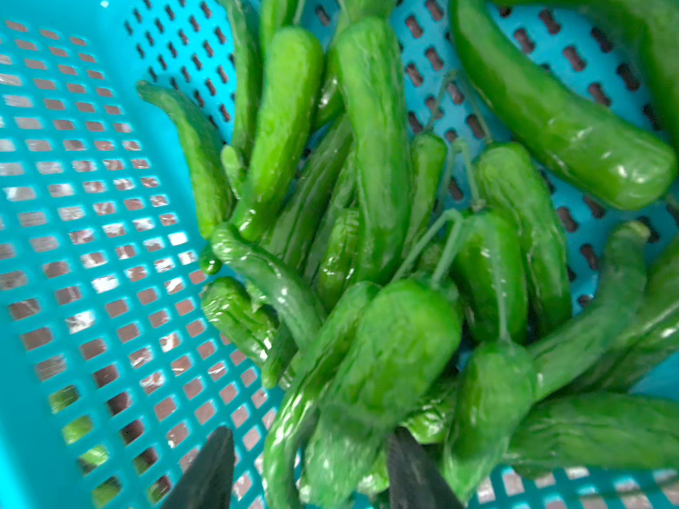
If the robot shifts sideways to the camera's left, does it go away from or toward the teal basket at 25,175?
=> toward
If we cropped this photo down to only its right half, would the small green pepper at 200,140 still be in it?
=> no
